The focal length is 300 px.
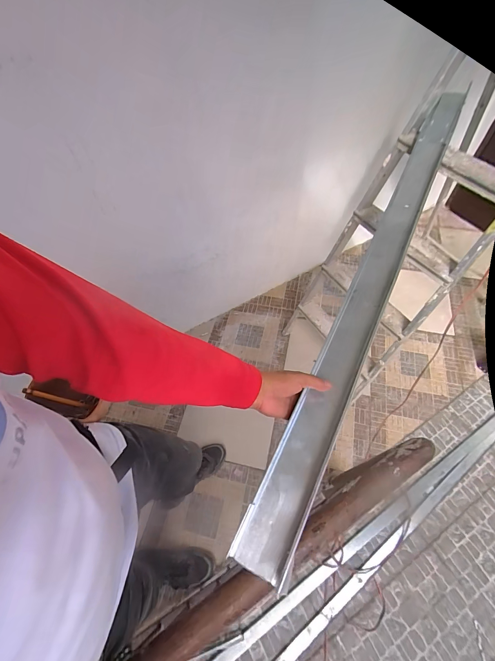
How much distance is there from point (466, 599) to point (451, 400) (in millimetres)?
719

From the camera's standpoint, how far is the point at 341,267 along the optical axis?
123.5 cm

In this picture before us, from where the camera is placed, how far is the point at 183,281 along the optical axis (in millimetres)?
1405

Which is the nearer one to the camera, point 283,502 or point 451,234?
point 283,502

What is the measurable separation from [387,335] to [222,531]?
118.4 centimetres

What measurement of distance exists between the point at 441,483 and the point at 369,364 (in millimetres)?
537

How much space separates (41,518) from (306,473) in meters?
0.351

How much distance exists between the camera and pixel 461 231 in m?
2.076

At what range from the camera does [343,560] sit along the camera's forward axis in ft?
3.537

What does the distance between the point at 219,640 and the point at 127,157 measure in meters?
1.543

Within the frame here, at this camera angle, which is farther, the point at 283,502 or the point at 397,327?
the point at 397,327

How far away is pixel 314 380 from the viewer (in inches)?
19.25

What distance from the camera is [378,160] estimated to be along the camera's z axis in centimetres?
140.5

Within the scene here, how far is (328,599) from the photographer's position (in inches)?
40.78

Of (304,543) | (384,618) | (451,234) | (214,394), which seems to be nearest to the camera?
(214,394)

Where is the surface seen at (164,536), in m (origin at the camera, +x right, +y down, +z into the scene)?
(-0.318, 0.788, 1.166)

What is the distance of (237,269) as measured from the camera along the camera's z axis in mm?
1461

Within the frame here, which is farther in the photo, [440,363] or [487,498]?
[440,363]

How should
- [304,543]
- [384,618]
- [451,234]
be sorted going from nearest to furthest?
[304,543]
[384,618]
[451,234]

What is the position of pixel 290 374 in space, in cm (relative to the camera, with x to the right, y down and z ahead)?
(6.8, 7.0, 48.1)

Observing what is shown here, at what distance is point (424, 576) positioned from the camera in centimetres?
105.8

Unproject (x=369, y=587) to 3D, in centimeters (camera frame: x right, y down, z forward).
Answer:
(42.4, 88.8, 105.7)

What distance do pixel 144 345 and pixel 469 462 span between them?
145.9 centimetres
